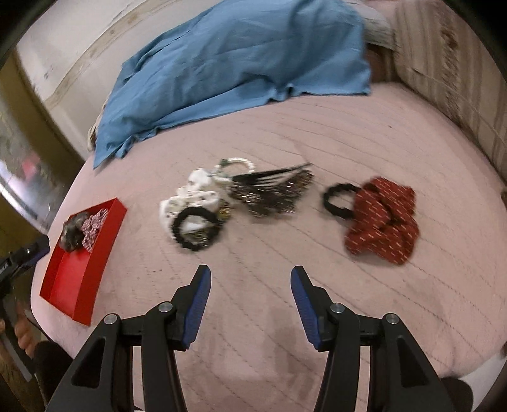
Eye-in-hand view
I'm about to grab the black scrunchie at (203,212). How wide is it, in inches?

Maybe 2.1 in.

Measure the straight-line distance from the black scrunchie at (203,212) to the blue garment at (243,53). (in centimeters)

About 44.2 cm.

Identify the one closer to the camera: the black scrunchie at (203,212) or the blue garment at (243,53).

The nearer one is the black scrunchie.

